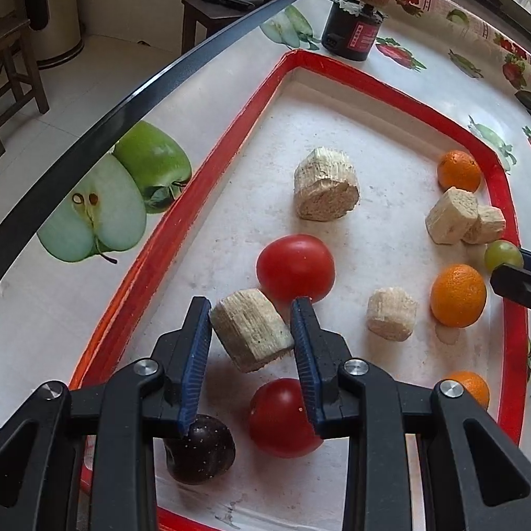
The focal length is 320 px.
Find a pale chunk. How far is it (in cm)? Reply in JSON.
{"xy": [250, 335], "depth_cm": 10.4}
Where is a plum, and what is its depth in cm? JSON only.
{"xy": [200, 450], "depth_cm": 8.9}
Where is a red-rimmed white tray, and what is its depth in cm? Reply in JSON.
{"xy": [208, 172], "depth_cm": 15.3}
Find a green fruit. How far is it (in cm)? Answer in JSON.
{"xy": [500, 254], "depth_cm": 14.4}
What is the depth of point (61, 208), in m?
0.132
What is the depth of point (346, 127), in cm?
23.0
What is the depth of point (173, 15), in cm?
141.0
